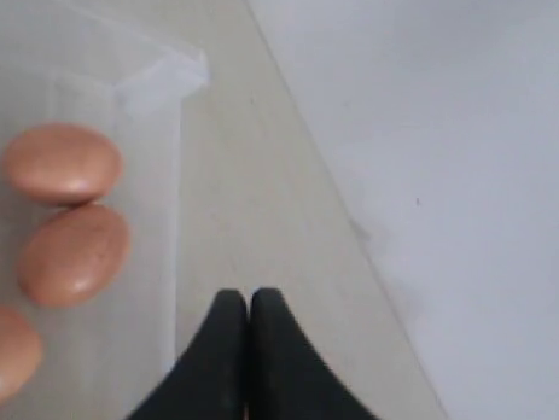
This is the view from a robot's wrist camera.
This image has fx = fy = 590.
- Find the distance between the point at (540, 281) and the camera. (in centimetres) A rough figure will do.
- I'd say 46cm.
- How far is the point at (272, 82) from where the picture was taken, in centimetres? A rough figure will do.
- Somewhere near 50cm.
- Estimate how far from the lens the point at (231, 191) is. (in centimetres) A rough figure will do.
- 43cm or so.
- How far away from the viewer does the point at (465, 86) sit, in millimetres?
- Maybe 431mm.
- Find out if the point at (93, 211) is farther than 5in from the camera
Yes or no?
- yes
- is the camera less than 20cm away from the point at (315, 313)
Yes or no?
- no
